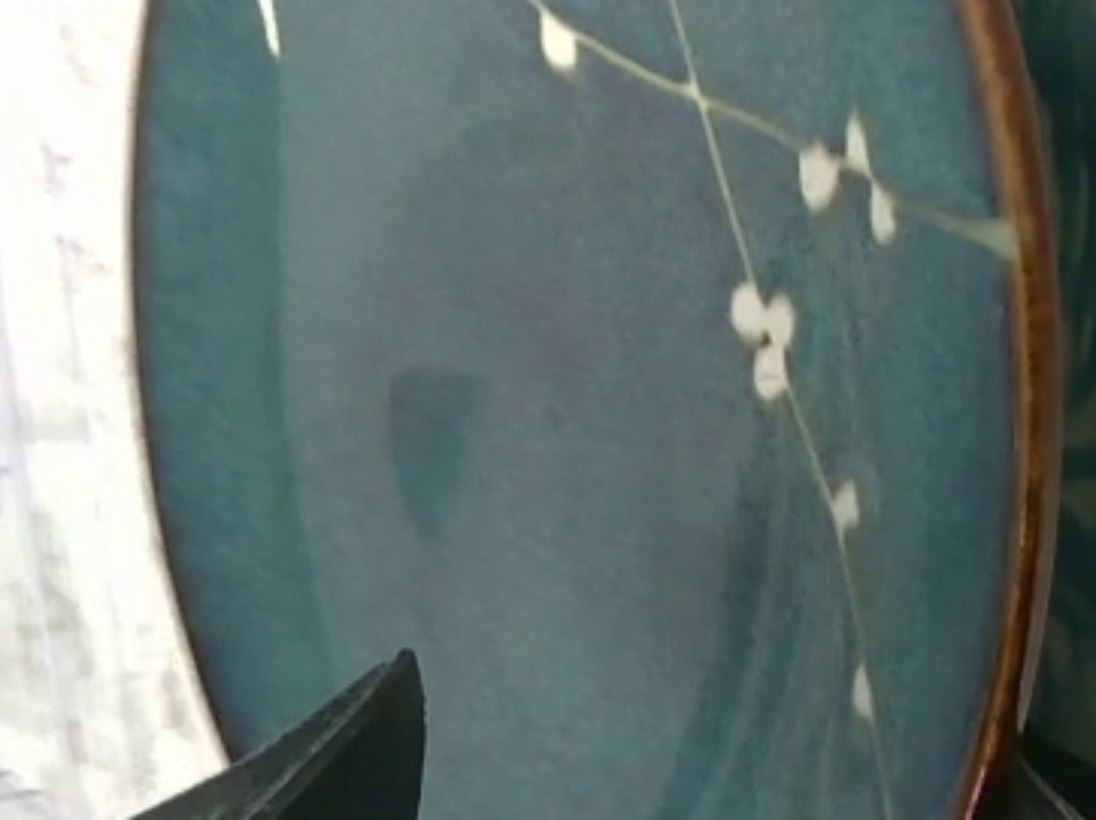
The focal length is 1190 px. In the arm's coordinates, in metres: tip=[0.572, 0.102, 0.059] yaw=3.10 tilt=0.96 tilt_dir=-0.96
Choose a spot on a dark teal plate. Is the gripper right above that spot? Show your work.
Dark teal plate: pixel (597, 295)
Going straight down, the gripper lands at: (761, 656)
Offset right in the picture ≈ -0.033 m
Offset up in the picture ≈ 0.051 m
Picture right, in the arm's axes = (cos(yaw), sin(yaw)) = (cos(3.10), sin(3.10)) = (-0.999, 0.042)
Picture up, in the arm's axes = (-sin(yaw), cos(yaw)) = (-0.042, -0.999)
Move = offset right * picture right + offset up * picture up = -0.033 * (-0.999, 0.042) + 0.051 * (-0.042, -0.999) = (0.031, -0.052) m
Goal = tip + move = (0.572, 0.102) + (0.031, -0.052) = (0.603, 0.050) m
Length of the move = sqrt(0.031^2 + (-0.052)^2) = 0.061 m
Lined up (within 0.02 m)? 0.061 >= 0.02, so no
